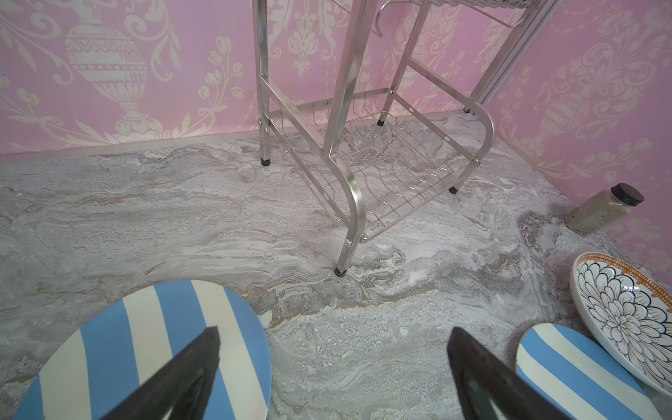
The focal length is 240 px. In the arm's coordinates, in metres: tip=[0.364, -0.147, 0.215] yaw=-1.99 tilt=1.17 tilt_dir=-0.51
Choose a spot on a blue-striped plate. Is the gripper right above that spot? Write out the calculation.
Blue-striped plate: pixel (109, 345)
Where the gripper would land: (289, 389)
Offset right in the image ≈ -0.182 m
Offset up in the image ≈ 0.030 m
Image right, in the arm's axes = (cos(yaw), sin(yaw)) = (cos(-1.99), sin(-1.99)) = (-0.407, -0.913)
Image up, in the arm's axes = (-sin(yaw), cos(yaw)) = (0.913, -0.407)
Move = offset right × image right + offset up × image up = -0.182 × (-0.407, -0.913) + 0.030 × (0.913, -0.407) = (0.101, 0.154) m
Target = tip + move = (0.364, -0.147) + (0.101, 0.154) = (0.465, 0.007) m
Distance to move = √(0.101² + 0.154²) = 0.184 m
Lined up (within 0.02 m)? 0.184 ≥ 0.02, so no
